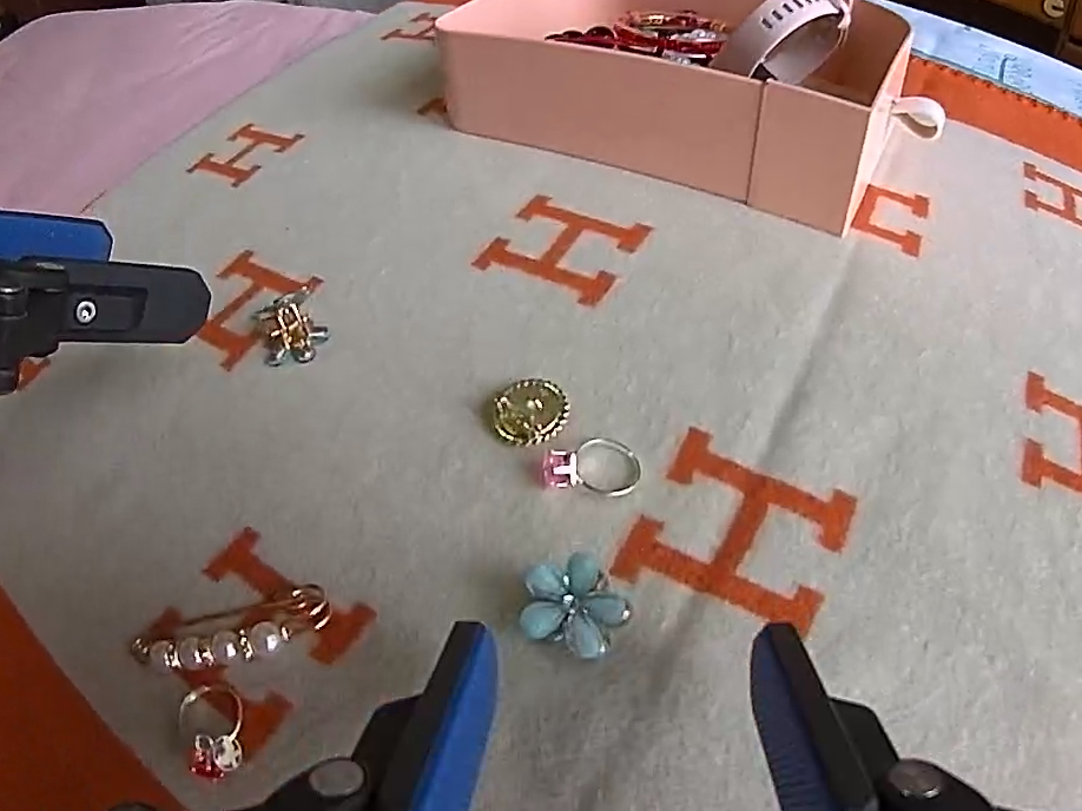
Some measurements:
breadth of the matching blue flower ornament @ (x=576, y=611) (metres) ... 0.02
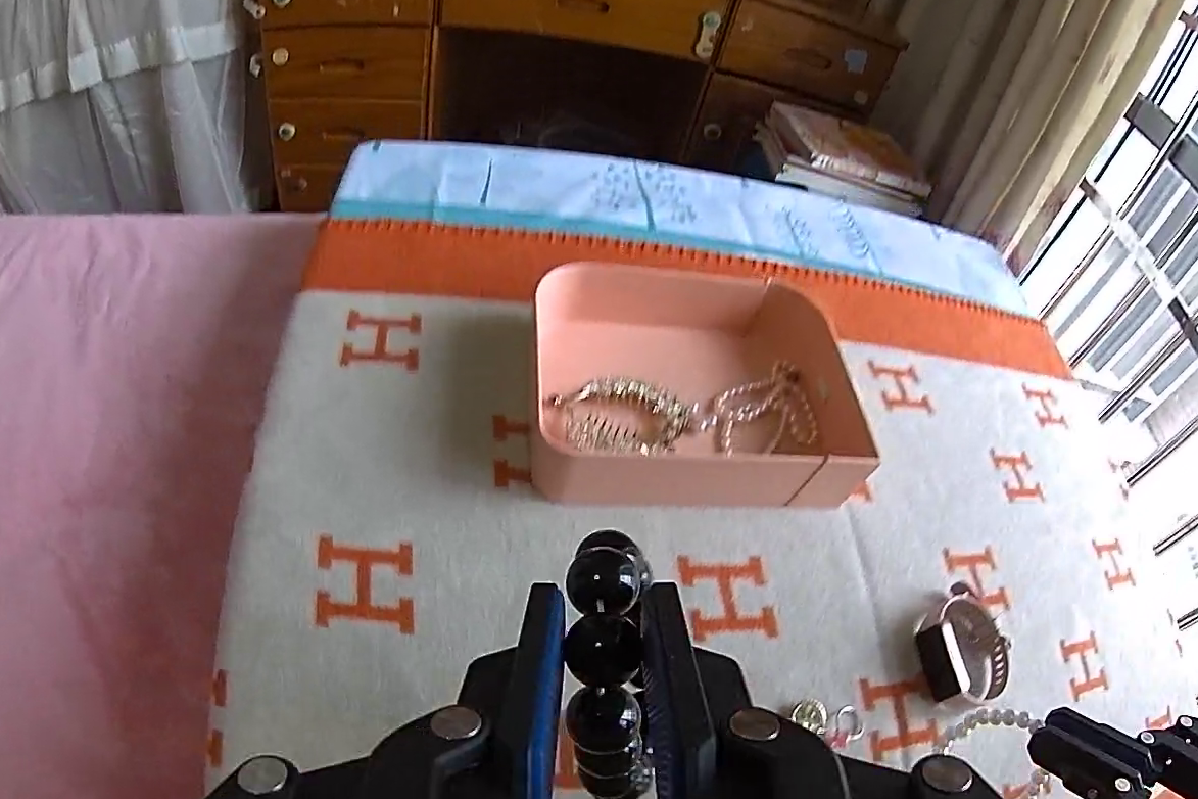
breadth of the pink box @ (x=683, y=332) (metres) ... 0.18
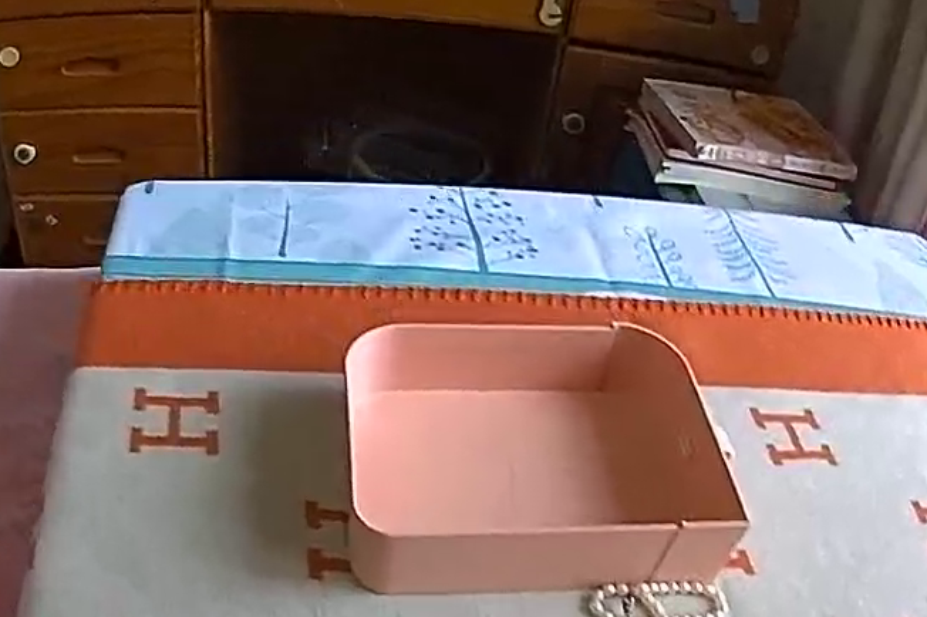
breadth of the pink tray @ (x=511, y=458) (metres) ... 0.18
